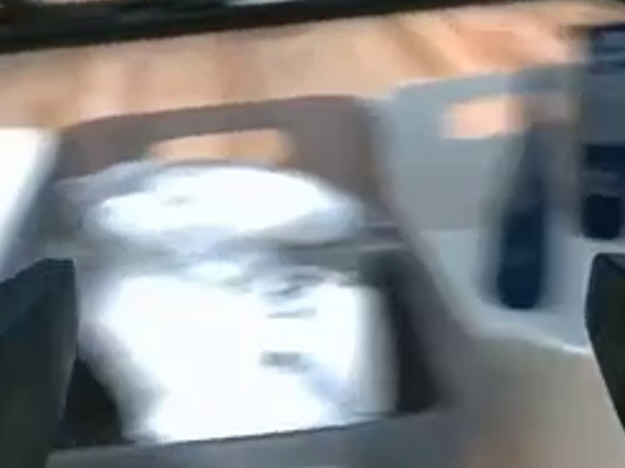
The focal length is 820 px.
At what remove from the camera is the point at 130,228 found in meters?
0.278

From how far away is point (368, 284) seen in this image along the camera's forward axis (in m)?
0.307

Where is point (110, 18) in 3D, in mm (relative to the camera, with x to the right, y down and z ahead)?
(-174, -185, 691)

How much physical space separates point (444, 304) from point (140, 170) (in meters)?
0.116

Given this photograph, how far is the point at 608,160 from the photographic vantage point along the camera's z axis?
373 mm

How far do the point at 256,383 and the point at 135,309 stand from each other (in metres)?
0.042

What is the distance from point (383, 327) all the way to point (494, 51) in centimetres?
38.0

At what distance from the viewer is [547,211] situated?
33.4 centimetres

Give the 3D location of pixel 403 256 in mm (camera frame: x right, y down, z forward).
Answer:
(34, 8, 319)

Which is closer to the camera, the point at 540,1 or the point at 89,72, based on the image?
the point at 89,72

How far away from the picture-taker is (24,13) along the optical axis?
0.684m

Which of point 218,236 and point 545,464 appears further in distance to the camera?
point 218,236

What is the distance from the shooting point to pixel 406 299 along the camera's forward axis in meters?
0.316

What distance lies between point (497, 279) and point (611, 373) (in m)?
0.252

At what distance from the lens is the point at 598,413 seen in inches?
8.80

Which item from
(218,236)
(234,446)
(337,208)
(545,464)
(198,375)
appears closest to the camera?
(234,446)

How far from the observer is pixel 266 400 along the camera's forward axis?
0.756 ft

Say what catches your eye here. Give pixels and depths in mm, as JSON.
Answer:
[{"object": "dark tube", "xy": [519, 228], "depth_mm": 337}]
